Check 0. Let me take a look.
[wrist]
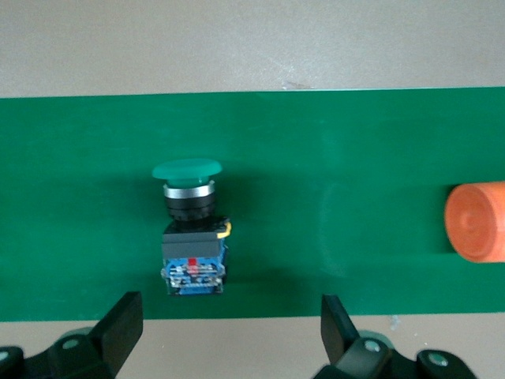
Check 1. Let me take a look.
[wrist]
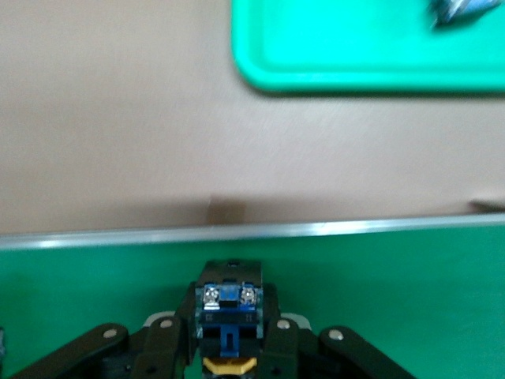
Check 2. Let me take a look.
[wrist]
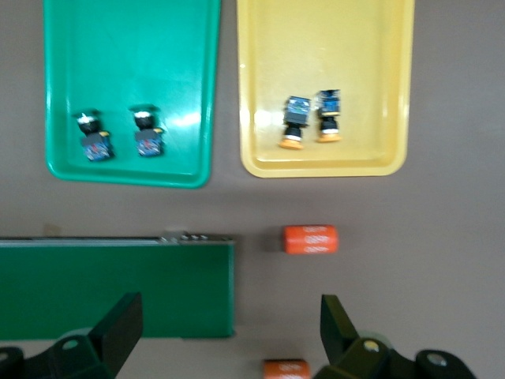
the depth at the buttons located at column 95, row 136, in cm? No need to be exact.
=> Around 46 centimetres.
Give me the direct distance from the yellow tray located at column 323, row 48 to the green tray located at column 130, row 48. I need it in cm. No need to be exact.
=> I get 31 centimetres.
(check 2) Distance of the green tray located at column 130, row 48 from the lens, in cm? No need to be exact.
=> About 48 centimetres from the camera.
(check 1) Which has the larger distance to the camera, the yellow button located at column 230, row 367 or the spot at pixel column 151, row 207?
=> The spot at pixel column 151, row 207 sits farther back.
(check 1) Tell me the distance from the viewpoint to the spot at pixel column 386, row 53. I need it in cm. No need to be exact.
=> Looks like 22 centimetres.
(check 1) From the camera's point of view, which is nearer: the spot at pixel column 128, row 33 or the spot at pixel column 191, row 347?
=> The spot at pixel column 191, row 347 is nearer.
